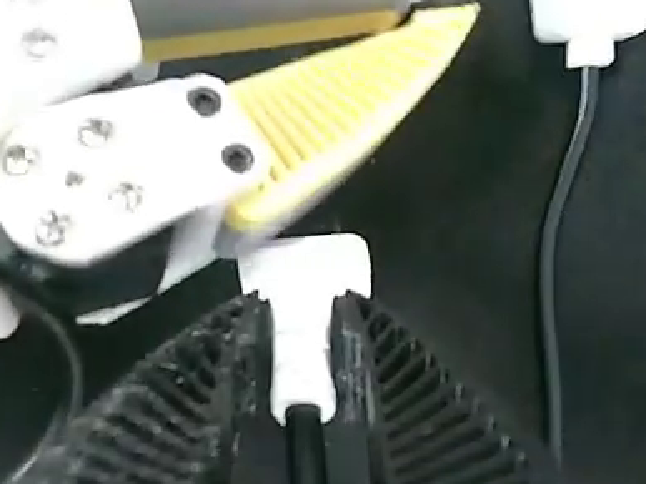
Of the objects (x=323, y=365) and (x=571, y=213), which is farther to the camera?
(x=571, y=213)

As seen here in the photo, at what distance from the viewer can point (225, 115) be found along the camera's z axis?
0.383 feet

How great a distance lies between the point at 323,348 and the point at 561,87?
125 millimetres

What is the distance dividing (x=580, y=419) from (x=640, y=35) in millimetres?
116

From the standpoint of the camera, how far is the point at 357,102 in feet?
0.42

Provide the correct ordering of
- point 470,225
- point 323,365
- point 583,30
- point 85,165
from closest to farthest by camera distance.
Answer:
point 85,165, point 323,365, point 583,30, point 470,225

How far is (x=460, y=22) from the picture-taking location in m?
0.15

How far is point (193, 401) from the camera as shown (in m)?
0.11

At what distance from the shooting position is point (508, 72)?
214 mm

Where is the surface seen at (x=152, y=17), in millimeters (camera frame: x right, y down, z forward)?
(-28, -37, 124)

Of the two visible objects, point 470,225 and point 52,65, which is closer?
point 52,65

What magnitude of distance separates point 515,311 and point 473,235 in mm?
27

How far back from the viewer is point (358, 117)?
0.419 ft

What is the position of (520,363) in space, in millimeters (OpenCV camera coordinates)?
(59, 37, 227)

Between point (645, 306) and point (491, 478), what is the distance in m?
0.15

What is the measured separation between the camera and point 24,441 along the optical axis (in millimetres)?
226

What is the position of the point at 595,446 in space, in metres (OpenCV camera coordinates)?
(0.083, 0.062, 0.231)

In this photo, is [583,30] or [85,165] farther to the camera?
[583,30]

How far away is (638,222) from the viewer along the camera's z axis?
22.2 centimetres

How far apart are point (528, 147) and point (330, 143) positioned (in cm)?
11.0

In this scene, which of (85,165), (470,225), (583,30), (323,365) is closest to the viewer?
(85,165)

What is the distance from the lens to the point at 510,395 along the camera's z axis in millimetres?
229

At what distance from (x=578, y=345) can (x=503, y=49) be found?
9.1 centimetres
